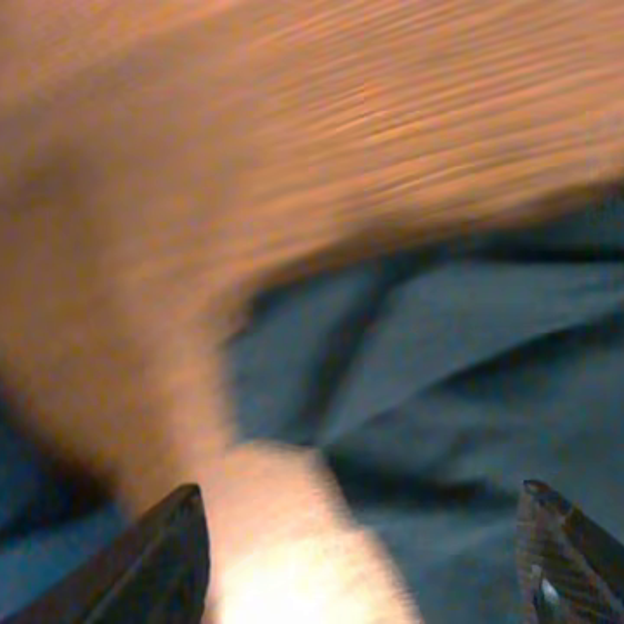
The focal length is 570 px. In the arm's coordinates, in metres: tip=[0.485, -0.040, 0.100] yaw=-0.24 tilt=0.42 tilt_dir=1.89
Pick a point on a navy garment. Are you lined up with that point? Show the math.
Navy garment: at (477, 364)
Spot straight below the gripper: (432, 379)
Error right in the image ~ 0.015 m
Error up in the image ~ 0.006 m
Image right, in the arm's axes = (cos(yaw), sin(yaw)) = (cos(-0.24), sin(-0.24)) = (0.971, -0.238)
Image up, in the arm's axes = (-sin(yaw), cos(yaw)) = (0.238, 0.971)
Move = error right * image right + error up * image up = 0.015 * (0.971, -0.238) + 0.006 * (0.238, 0.971) = (0.016, 0.002) m
Target = tip + move = (0.485, -0.040) + (0.016, 0.002) = (0.501, -0.038) m
Length of the move = sqrt(0.016**2 + 0.002**2) = 0.016 m
Lined up (within 0.02 m)? 0.016 < 0.02, so yes
